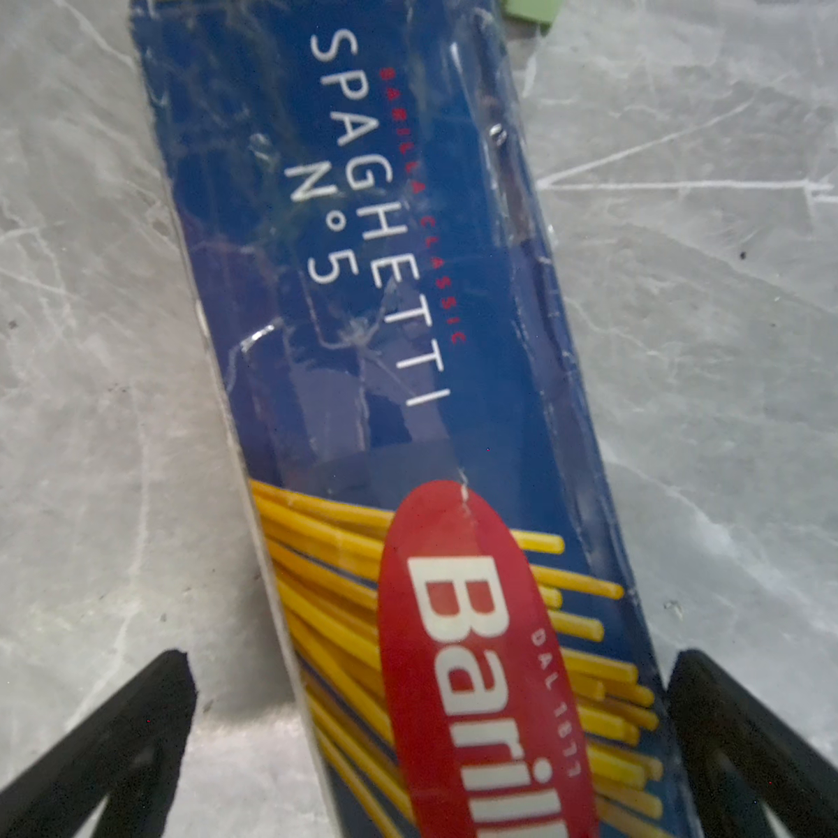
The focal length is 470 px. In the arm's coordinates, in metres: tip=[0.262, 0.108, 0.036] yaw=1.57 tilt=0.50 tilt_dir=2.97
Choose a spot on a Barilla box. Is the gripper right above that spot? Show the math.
Barilla box: pixel (460, 618)
Where the gripper would land: (431, 673)
Offset right in the image ~ 0.004 m
Offset up in the image ~ 0.016 m
Image right, in the arm's axes = (cos(yaw), sin(yaw)) = (cos(1.57), sin(1.57)) = (0.001, 1.000)
Image up, in the arm's axes = (-sin(yaw), cos(yaw)) = (-1.000, 0.001)
Move = offset right * image right + offset up * image up = 0.004 * (0.001, 1.000) + 0.016 * (-1.000, 0.001) = (-0.016, 0.004) m
Target = tip + move = (0.262, 0.108) + (-0.016, 0.004) = (0.246, 0.112) m
Distance to move = sqrt((-0.016)**2 + 0.004**2) = 0.016 m
Lined up (within 0.02 m)? 0.016 < 0.02, so yes
